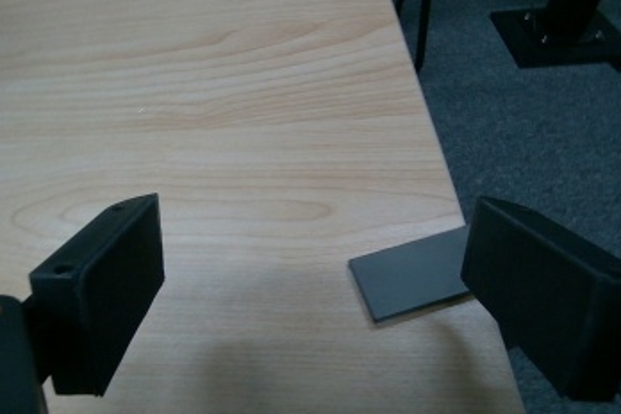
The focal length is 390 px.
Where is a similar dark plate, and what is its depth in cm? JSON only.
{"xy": [409, 273], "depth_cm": 11.8}
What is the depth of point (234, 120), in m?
0.177
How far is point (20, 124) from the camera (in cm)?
19.6
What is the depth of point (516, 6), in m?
1.340
